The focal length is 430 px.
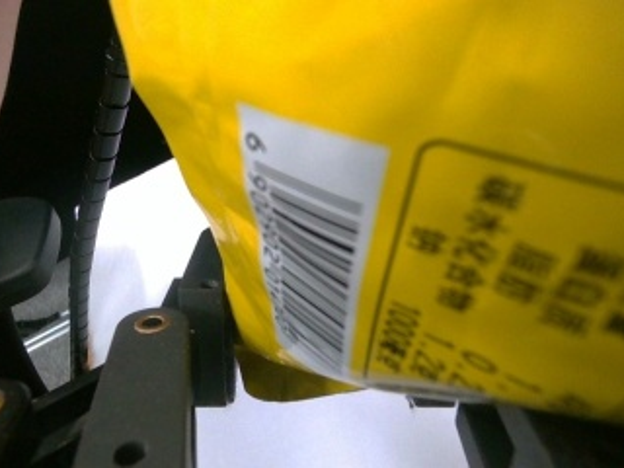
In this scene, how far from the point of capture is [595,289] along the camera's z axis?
0.043 meters

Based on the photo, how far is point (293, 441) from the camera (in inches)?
7.51

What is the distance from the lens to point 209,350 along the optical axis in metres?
0.084

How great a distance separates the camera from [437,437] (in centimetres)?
18.0

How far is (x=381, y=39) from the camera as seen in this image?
0.129ft

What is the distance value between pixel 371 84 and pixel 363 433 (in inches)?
6.87

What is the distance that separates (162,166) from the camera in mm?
370

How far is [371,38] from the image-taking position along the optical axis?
0.042m

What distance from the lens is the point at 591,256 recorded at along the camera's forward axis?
0.137ft

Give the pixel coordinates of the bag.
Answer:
(449, 195)

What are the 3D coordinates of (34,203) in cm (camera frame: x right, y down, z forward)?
(-17.5, -1.9, 25.1)

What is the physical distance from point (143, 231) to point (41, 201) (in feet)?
0.250

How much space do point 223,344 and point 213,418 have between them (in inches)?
5.68

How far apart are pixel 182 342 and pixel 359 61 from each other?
0.165 ft

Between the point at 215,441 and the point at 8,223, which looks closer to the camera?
the point at 215,441

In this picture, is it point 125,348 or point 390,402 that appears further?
point 390,402

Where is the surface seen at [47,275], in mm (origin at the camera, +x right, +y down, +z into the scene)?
(-148, 23, 224)

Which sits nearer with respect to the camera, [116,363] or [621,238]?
[621,238]
